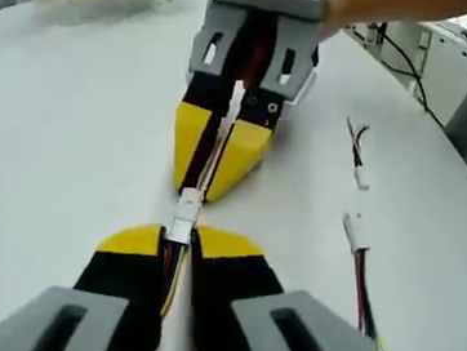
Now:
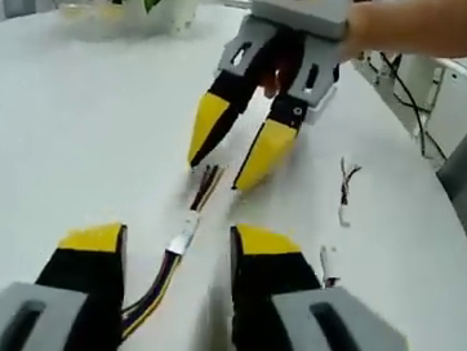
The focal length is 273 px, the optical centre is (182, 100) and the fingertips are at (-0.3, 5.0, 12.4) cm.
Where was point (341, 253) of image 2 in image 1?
[365, 219]
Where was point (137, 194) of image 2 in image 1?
[127, 180]
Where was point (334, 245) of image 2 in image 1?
[358, 211]
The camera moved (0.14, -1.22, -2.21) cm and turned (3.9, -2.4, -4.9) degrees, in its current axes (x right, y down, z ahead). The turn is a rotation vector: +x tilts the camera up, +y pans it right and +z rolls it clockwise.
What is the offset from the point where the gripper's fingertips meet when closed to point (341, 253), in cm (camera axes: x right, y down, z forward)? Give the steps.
In image 1: (365, 219)
Lens distortion: significant, but it mostly cancels in the depth
Corrected for the turn = (365, 219) rotated by (-3.9, 2.4, 4.9) degrees = (377, 263)
Parallax in x = 377 - 341 = 36 px
Pixels from centre = 377 - 182 = 195 px
Depth = (focal length · move right - pixels from centre · move ahead) / parallax = (273 · 0.14 - 195 · (-2.21)) / 36 = (38.22 - (-430.95)) / 36 = 469.17 / 36 = 13.0 cm
Right of the camera ≈ 10.0 cm
Down from the camera ≈ 9.6 cm
From the fingertips = (right, down, depth) - fingertips = (10.0, 9.6, 13.0) - (-0.3, 5.0, 12.4) = (10.3, 4.6, 0.6) cm
Between the fingers? no
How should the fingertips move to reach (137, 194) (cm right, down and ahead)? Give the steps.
In image 1: (127, 180)
Lens distortion: small
Corrected for the turn = (127, 180) rotated by (-3.9, 2.4, 4.9) degrees = (130, 195)
Parallax in x = 130 - 137 = -7 px, too small to triangulate
Depth ≈ 18.5 cm
Right of the camera ≈ -3.2 cm
Down from the camera ≈ 6.7 cm
From the fingertips = (right, down, depth) - fingertips = (-3.2, 6.7, 18.5) - (-0.3, 5.0, 12.4) = (-2.9, 1.7, 6.1) cm
Between the fingers? no
